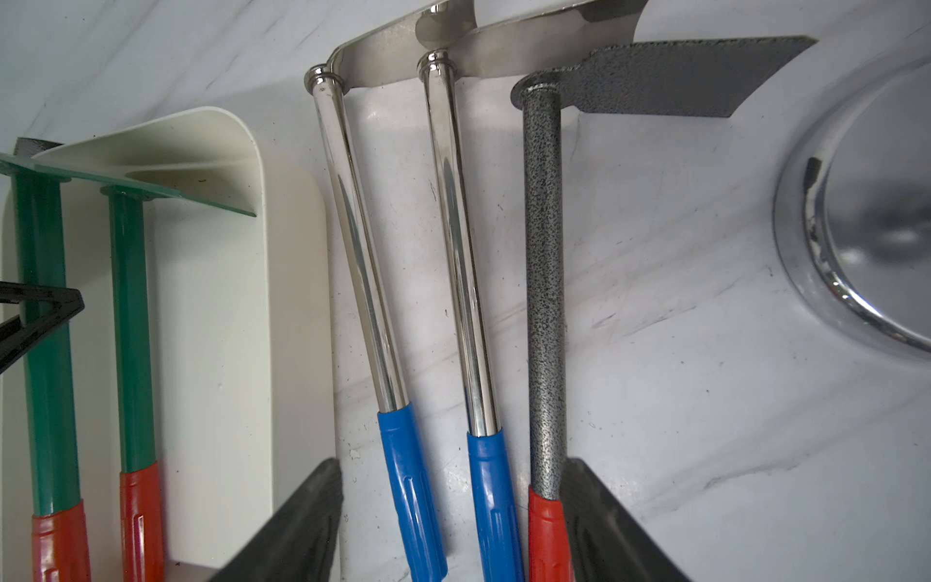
With respect to the gripper tips, the lateral displacement of the speckled grey hoe @ (544,302) is 53 millimeters to the right.
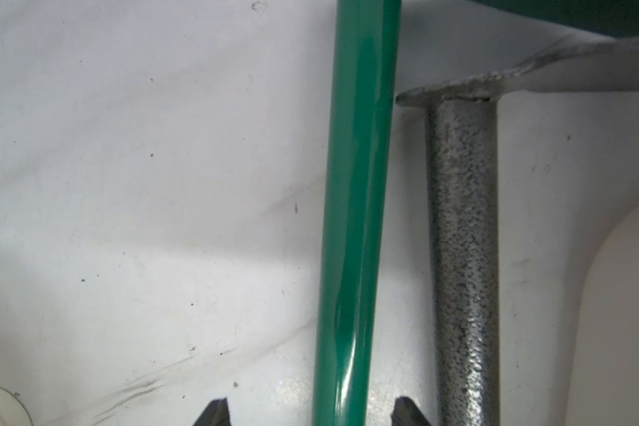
With respect to the gripper tips, the lateral displacement of the grey speckled hoe @ (462,234) is 55 millimeters to the right.
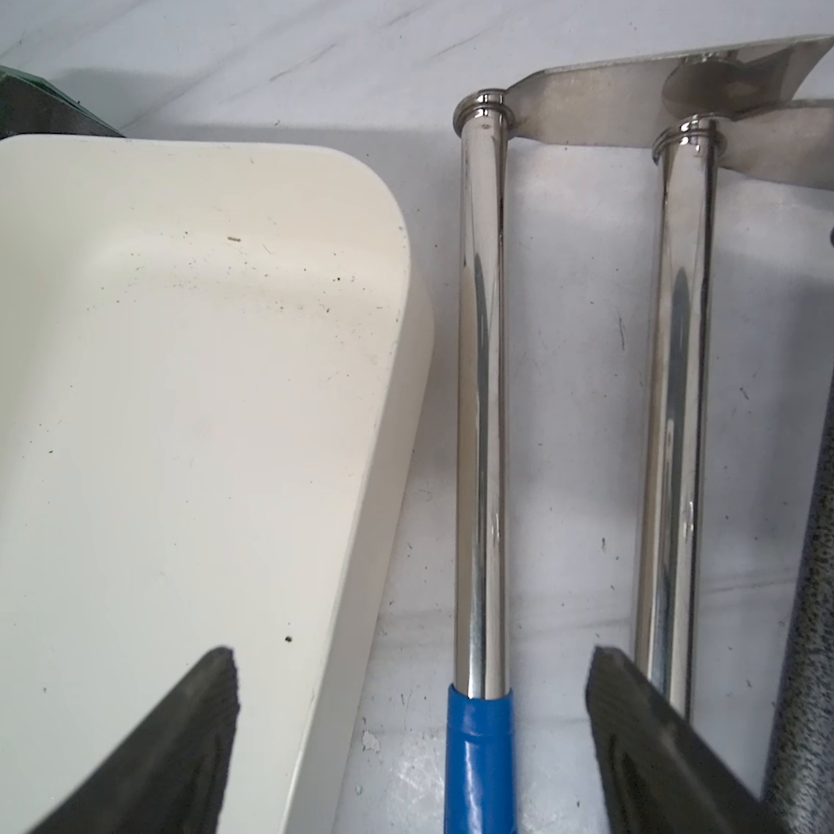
With respect to the gripper tips, the lateral displacement of the blue grip @ (482,766) is 24 millimeters to the right.
